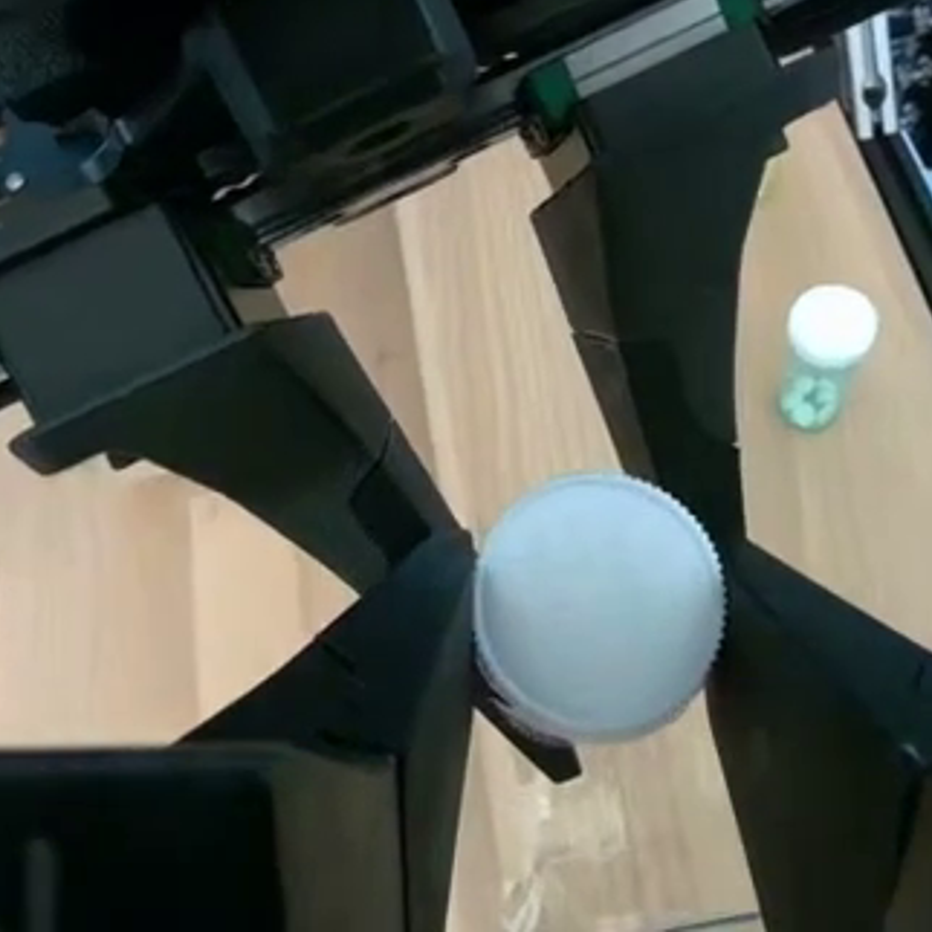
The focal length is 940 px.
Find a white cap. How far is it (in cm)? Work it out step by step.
Location: (597, 586)
Opposite edges: (599, 476), (599, 739)
Size in pixels = 739 - 476 = 263 px
True size ~ 2.7 cm
Distance = focal length * true size / size in pixels = 940 * 2.7 / 263 = 9.7 cm
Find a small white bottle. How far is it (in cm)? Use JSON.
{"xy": [835, 314], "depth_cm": 29.3}
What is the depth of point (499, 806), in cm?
30.7
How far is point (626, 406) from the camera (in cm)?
11.8
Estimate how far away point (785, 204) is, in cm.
38.4
